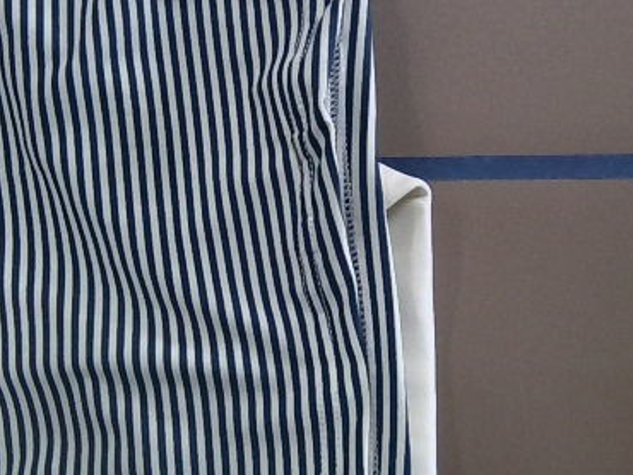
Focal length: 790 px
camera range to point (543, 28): 33 cm.
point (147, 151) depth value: 32 cm.
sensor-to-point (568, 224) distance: 33 cm.
